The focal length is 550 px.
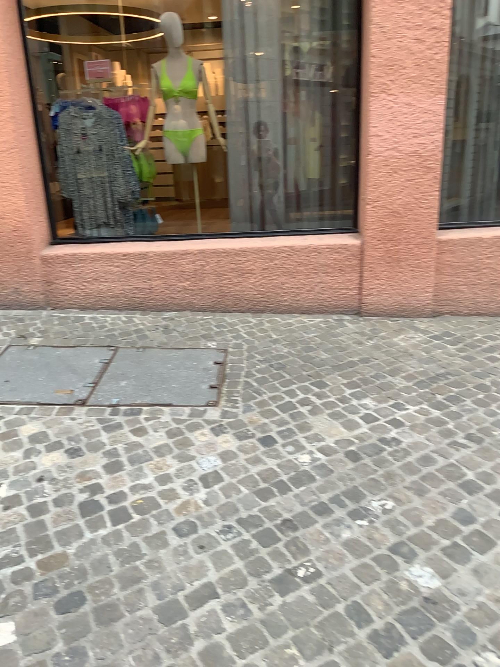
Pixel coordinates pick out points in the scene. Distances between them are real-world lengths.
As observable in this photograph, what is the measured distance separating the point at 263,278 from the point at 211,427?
1670 millimetres

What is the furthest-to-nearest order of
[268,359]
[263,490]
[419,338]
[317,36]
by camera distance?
[317,36]
[419,338]
[268,359]
[263,490]

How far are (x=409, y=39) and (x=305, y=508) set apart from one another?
2980mm

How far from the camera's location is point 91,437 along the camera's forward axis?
2602mm

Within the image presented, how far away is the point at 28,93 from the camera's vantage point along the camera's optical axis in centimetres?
397

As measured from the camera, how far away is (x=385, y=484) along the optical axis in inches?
89.1

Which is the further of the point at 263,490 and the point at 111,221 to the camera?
the point at 111,221

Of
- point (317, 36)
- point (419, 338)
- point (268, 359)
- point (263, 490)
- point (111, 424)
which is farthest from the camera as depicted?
point (317, 36)

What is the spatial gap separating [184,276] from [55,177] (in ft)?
4.55

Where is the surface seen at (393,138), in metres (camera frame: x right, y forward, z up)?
(0.96, 3.69, 1.25)

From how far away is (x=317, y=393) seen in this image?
2.98 m

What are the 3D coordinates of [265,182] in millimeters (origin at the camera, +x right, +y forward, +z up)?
(130, 4320, 1120)

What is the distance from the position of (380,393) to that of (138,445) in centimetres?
130

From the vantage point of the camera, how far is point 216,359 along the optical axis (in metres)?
3.37

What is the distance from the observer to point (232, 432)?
2.64 metres

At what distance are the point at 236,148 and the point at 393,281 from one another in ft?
5.08

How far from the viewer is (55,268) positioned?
4.08 m

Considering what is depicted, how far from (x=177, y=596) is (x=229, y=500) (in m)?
0.48

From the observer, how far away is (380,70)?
355 centimetres

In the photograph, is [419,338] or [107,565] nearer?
[107,565]

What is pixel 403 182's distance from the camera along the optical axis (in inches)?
149

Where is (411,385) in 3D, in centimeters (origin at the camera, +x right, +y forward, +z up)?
(90, 306, -33)

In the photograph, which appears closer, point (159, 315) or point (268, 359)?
point (268, 359)
